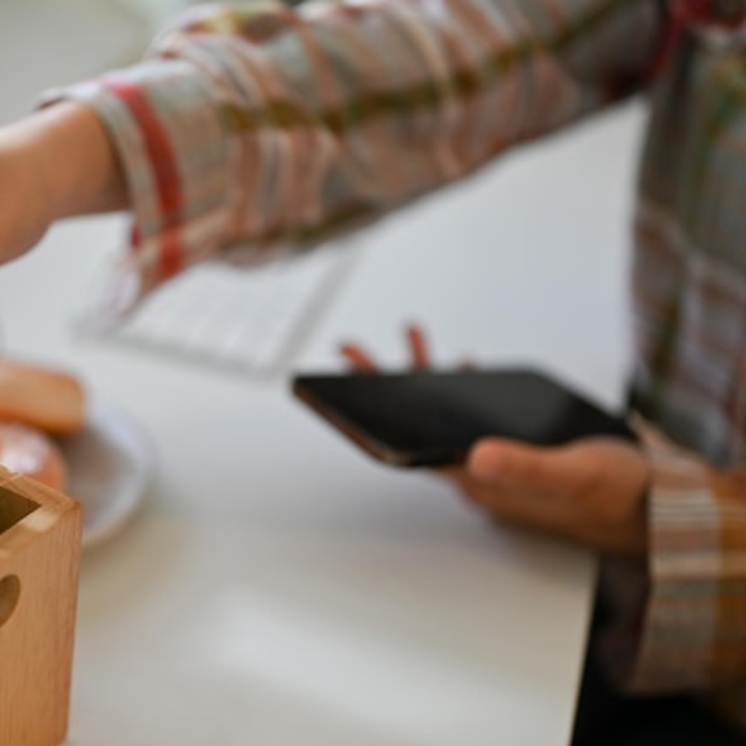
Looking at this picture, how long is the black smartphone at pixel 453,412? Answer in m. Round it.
0.16 metres
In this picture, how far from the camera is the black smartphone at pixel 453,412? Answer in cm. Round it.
97 centimetres
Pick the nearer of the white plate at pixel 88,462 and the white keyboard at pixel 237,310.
the white plate
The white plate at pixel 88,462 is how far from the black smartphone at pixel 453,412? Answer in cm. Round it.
17 centimetres
